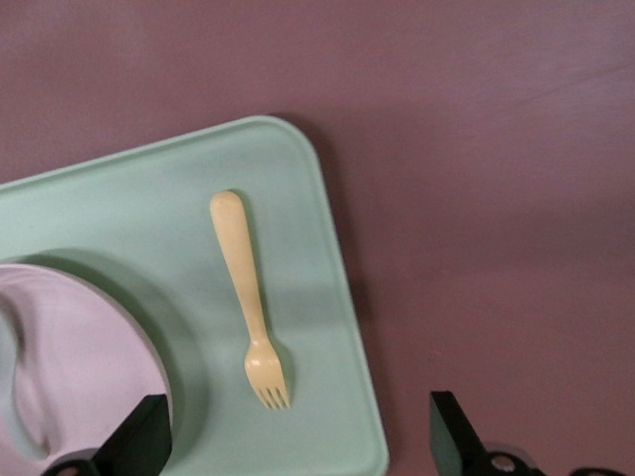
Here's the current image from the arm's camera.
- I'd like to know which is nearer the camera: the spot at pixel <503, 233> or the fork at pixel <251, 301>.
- Going with the spot at pixel <503, 233>.
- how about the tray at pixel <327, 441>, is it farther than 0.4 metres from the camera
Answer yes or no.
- no
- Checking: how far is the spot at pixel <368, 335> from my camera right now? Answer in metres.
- I'd estimate 0.285 metres.
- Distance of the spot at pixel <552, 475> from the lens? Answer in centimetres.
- It's 28.5 centimetres away.
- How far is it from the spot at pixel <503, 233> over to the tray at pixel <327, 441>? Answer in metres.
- Estimated: 0.186 metres.
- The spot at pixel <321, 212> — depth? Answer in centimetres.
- 26.6 centimetres or so.
